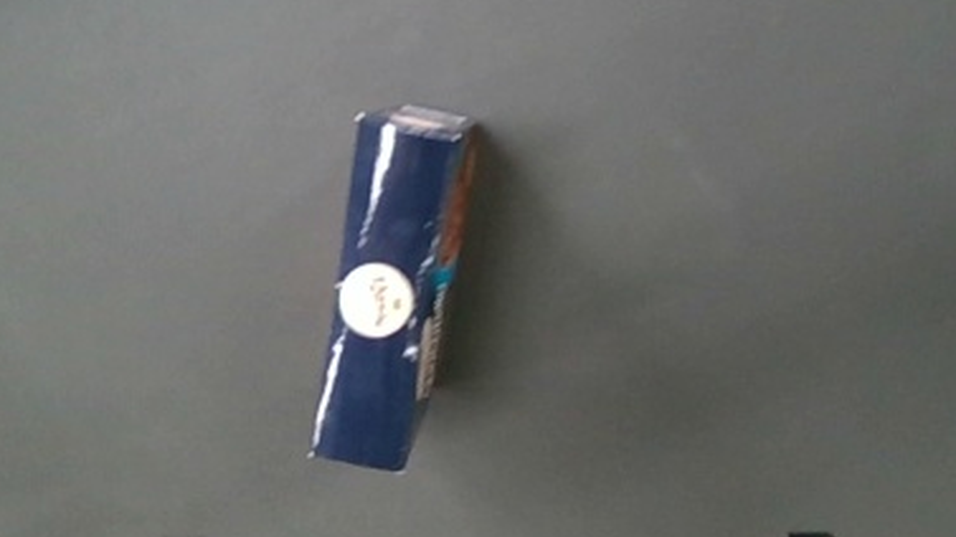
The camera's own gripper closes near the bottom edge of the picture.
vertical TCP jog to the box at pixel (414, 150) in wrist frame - Up by 0.039 meters
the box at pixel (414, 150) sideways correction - Left by 0.048 meters
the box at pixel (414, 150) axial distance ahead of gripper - 0.266 meters
